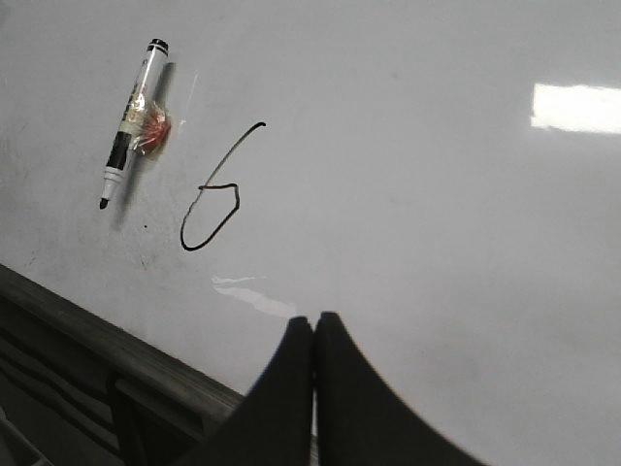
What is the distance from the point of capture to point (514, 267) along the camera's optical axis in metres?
0.227

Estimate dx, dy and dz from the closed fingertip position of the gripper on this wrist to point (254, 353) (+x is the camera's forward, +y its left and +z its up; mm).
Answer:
(165, 36, -46)

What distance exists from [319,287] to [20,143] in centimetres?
38.5

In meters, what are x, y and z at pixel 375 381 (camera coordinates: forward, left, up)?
(0.084, -0.011, -0.028)

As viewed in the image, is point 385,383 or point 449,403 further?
point 449,403

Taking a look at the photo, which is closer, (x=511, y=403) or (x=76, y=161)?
(x=511, y=403)

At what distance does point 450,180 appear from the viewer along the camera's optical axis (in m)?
0.252

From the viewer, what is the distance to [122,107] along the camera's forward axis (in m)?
0.418

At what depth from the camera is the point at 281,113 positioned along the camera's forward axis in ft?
1.057

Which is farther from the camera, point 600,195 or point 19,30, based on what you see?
point 19,30

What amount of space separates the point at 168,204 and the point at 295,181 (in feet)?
0.360

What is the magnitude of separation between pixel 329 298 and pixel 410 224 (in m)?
0.062

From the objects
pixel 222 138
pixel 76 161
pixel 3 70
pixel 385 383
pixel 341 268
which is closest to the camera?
pixel 385 383

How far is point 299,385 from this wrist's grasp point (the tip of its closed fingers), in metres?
0.036

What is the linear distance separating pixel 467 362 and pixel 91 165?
0.344 meters

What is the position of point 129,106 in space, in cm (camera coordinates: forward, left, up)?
(36.9, 14.3, 9.0)

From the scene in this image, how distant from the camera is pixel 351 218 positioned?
0.275 metres

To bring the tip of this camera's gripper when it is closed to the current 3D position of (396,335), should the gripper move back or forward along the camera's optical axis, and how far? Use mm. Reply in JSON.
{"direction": "forward", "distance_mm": 129}

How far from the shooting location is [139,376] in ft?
1.024

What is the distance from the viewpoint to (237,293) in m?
0.300

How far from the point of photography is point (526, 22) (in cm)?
25.6

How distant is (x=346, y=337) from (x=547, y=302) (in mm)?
154

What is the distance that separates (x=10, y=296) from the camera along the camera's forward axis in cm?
40.8

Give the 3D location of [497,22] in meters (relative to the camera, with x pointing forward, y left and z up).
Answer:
(0.264, -0.101, 0.110)

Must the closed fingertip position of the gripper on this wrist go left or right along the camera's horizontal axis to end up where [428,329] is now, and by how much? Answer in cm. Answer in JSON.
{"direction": "right", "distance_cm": 5.7}

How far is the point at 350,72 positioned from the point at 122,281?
0.726 feet

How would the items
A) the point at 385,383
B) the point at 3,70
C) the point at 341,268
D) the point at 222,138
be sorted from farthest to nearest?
the point at 3,70
the point at 222,138
the point at 341,268
the point at 385,383
